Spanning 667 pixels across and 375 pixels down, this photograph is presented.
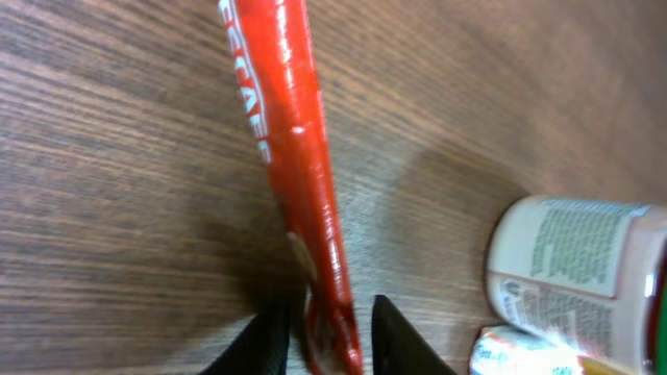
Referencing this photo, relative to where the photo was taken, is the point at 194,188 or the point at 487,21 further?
the point at 487,21

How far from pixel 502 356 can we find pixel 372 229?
94 millimetres

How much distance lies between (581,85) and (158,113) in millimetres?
226

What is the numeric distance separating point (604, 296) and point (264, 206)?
4.81 inches

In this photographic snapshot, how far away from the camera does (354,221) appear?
0.117m

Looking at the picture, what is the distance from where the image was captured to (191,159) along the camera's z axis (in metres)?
0.087

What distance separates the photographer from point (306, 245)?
0.329 ft

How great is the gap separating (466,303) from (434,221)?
0.158ft

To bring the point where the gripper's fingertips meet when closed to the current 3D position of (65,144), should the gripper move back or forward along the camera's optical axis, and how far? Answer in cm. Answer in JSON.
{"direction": "back", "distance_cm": 2.2}

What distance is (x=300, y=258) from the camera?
104 mm

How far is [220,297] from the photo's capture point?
94 millimetres

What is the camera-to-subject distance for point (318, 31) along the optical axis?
0.338 feet

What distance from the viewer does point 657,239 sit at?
113 mm

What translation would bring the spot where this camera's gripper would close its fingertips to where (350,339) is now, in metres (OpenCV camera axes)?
(0.006, 0.010, 0.004)

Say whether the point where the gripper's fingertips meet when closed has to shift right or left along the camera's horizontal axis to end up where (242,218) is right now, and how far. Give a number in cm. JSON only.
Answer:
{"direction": "left", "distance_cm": 2.5}

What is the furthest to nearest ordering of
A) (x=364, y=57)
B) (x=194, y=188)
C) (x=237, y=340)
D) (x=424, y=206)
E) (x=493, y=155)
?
(x=493, y=155)
(x=424, y=206)
(x=364, y=57)
(x=194, y=188)
(x=237, y=340)

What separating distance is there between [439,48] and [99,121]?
0.117 metres

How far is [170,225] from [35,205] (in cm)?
2.7

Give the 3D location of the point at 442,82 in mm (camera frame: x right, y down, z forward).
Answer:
(45, -42, 134)

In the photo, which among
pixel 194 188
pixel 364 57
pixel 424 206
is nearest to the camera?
pixel 194 188

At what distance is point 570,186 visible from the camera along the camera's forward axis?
0.202 metres

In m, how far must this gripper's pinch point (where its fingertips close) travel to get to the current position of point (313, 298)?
0.011

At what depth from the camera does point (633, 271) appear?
0.113m

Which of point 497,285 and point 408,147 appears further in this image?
point 497,285

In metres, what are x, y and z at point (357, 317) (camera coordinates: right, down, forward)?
(0.010, 0.047, 0.122)

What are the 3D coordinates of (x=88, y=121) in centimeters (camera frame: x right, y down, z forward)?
(-5.4, -1.5, 7.5)

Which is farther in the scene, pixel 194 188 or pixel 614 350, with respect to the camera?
pixel 614 350
